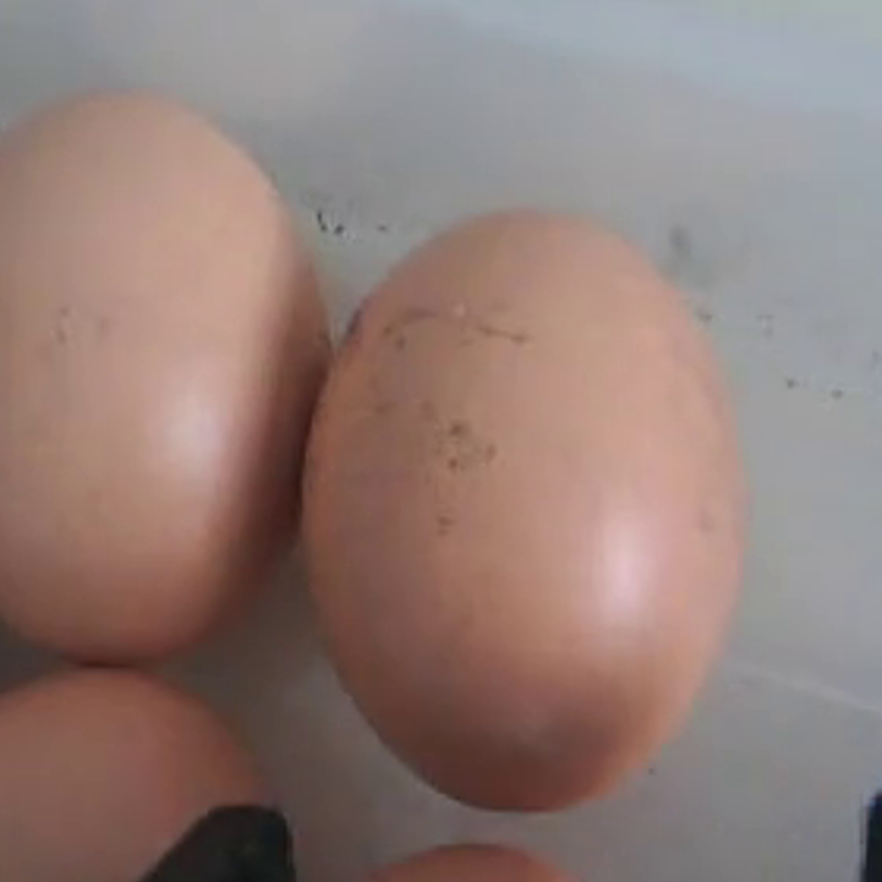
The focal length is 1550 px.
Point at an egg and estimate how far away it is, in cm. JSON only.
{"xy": [114, 329], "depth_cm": 13.9}
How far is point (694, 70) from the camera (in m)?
0.192
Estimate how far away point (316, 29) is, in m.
0.198
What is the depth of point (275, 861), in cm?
11.0
